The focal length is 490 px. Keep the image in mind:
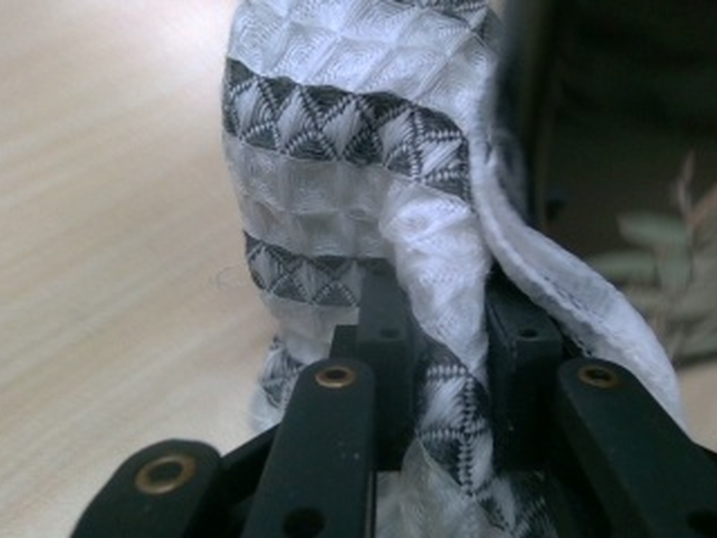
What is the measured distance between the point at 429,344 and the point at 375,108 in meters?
0.042

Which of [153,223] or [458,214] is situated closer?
[458,214]

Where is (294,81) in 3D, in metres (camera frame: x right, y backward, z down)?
(-0.011, -0.090, -0.034)

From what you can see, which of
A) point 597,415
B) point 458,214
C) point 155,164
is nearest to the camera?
point 597,415

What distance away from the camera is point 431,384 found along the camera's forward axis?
3.15 inches

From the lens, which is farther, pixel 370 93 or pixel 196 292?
pixel 196 292

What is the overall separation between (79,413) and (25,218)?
0.072 m

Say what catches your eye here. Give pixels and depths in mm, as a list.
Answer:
- patterned cloth (364,189): 91 mm

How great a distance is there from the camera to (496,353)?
0.079m

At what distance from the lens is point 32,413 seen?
13.8 cm

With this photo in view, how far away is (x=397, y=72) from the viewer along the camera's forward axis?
0.087 metres

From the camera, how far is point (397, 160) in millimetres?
85

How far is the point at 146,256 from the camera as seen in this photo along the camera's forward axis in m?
0.162

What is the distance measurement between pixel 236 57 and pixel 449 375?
0.072m

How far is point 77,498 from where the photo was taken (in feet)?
0.422

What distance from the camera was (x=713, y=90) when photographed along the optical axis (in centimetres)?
6.7

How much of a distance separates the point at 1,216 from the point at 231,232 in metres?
0.076

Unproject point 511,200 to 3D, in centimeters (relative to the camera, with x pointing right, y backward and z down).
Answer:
(2.6, -8.1, -1.2)
